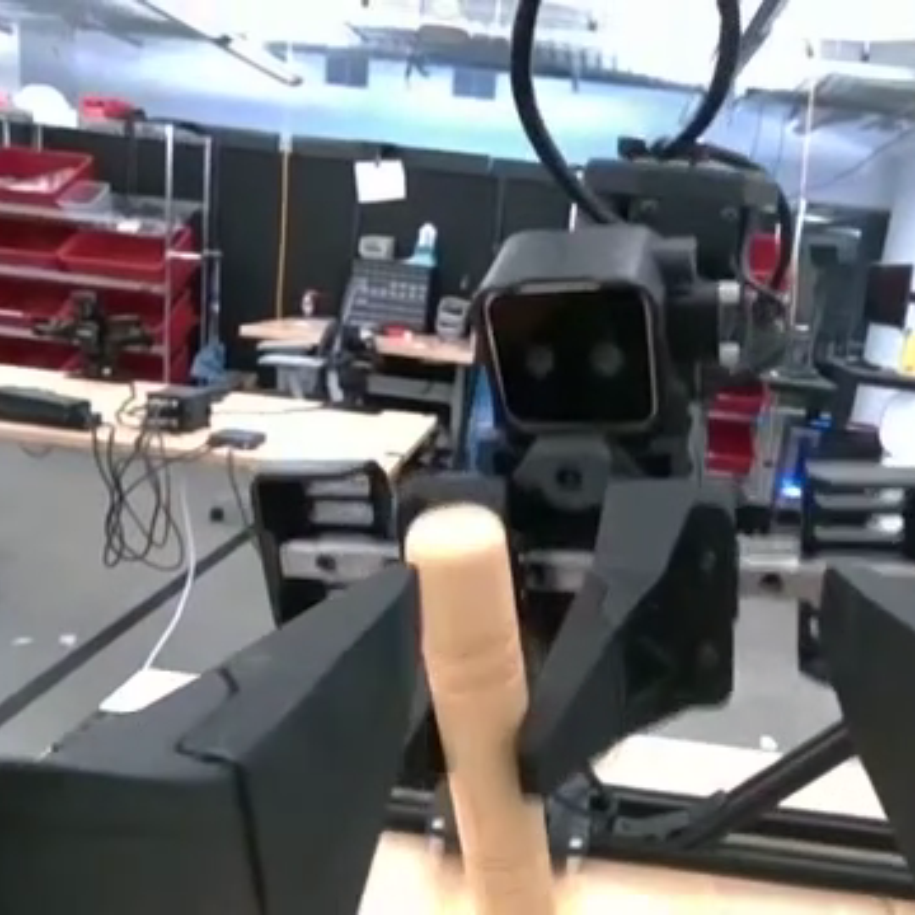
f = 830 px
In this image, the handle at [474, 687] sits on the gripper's left.
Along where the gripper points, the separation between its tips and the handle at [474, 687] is 2.1 centimeters.
